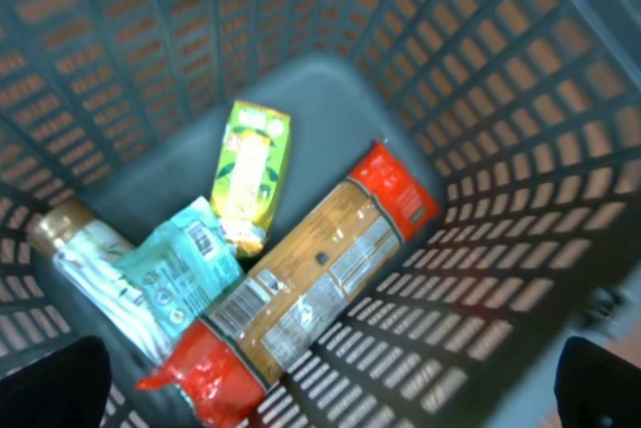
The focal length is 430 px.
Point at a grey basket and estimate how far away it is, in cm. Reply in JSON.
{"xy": [538, 83], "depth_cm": 31.1}
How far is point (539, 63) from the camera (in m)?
0.302
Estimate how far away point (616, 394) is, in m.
0.073
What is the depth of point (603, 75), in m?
0.274
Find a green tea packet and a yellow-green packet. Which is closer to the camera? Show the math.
Green tea packet: pixel (181, 267), depth ≈ 33.4 cm
Yellow-green packet: pixel (255, 138), depth ≈ 38.3 cm
Comparison: 33.4 < 38.3
Closer to the camera: green tea packet
